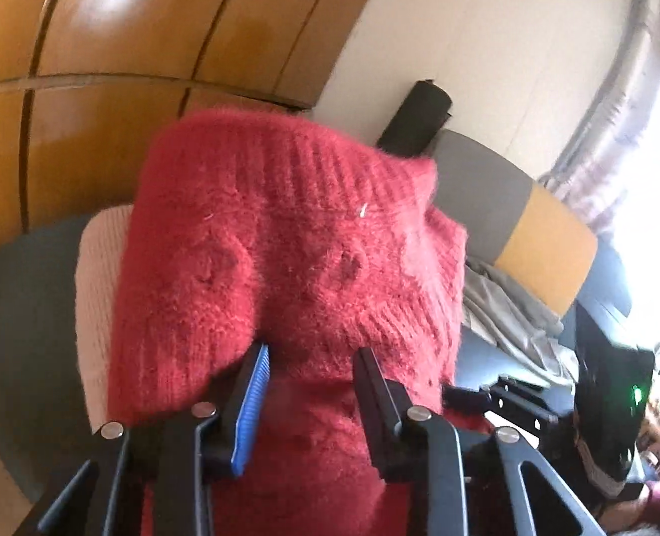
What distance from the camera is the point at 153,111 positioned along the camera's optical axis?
20.76 inches

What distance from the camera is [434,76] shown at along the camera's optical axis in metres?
1.030

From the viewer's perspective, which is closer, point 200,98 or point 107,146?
point 107,146

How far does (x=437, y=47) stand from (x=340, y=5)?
42.9cm

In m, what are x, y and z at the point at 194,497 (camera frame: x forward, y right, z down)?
(0.046, -0.027, 0.047)

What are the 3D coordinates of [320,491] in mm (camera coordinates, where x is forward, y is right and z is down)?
(91, -2, 82)

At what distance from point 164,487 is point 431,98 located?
1.217m

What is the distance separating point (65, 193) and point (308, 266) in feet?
1.989

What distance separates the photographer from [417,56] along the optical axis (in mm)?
1014

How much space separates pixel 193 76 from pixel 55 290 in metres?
0.577

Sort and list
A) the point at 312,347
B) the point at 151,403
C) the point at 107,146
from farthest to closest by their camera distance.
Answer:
the point at 107,146 → the point at 312,347 → the point at 151,403

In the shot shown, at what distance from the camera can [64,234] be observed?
27.9cm

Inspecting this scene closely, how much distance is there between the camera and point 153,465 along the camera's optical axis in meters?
0.058

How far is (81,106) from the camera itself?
35.5cm

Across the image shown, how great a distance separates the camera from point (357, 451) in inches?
4.11

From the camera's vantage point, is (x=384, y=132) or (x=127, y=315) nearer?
(x=127, y=315)

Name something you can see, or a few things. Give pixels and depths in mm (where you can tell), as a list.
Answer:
- grey-and-yellow chair [533, 233]: 912 mm
- pale pink knitted garment [97, 293]

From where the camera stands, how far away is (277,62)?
789 mm
